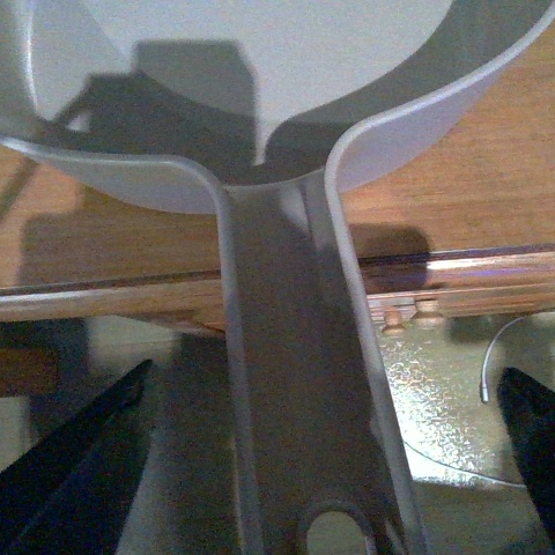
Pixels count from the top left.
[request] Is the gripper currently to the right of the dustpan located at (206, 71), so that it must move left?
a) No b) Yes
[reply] b) Yes
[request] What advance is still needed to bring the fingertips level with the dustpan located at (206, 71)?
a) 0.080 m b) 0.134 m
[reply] b) 0.134 m
